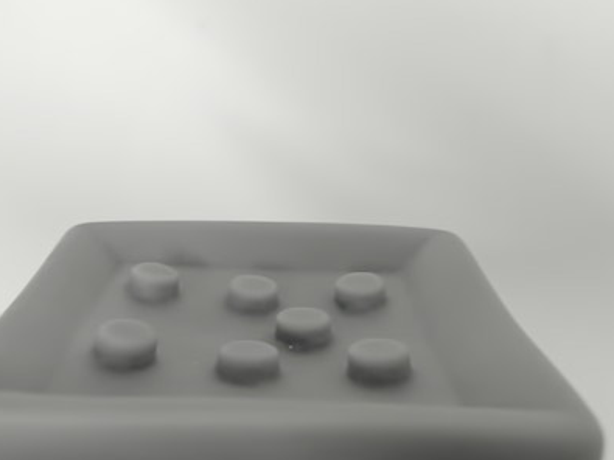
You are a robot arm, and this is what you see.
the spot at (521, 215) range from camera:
8.5 in.
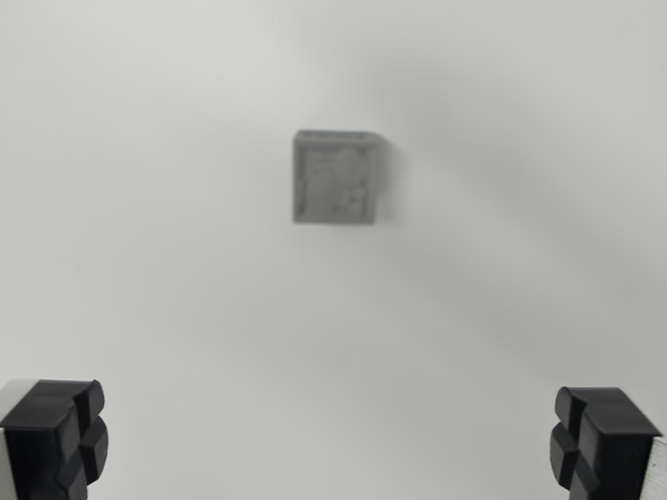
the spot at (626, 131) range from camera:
15.2 in.
